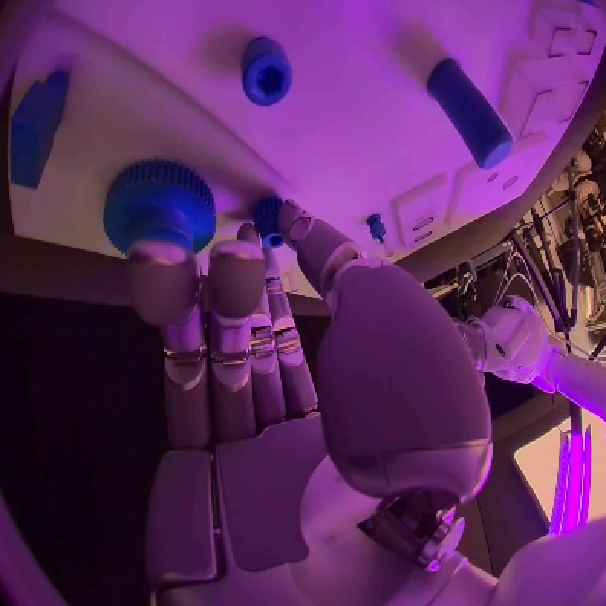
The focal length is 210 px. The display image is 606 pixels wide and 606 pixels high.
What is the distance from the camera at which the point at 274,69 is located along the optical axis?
37 millimetres

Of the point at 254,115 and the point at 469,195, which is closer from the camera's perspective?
the point at 254,115

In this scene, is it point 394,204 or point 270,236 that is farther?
point 394,204

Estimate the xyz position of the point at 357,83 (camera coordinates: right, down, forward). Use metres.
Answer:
(0.019, -0.068, 0.060)

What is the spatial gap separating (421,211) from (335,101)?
0.14 m

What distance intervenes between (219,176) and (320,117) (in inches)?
2.12

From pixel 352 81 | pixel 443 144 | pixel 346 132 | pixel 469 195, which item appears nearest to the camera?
pixel 352 81

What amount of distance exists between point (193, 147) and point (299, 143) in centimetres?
4.6

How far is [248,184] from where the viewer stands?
10.3 centimetres

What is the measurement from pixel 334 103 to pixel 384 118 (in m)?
0.03

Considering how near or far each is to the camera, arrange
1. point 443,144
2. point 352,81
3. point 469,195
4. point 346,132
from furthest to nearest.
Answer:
point 469,195 → point 443,144 → point 346,132 → point 352,81

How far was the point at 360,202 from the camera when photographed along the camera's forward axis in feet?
0.48

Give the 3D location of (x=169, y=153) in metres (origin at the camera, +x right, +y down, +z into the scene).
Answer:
(-0.058, -0.050, 0.069)

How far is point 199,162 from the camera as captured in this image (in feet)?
0.26

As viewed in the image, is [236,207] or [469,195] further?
[469,195]

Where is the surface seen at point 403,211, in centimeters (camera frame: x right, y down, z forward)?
(8.7, -6.4, 15.9)

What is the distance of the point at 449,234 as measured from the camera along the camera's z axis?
274 mm

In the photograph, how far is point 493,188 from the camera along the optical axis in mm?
149

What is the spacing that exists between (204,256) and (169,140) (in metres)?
0.08

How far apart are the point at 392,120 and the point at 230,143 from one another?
7.6 cm

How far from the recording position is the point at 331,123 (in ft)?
0.24

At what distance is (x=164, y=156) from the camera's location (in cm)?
6.9

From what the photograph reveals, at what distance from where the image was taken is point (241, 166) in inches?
3.56
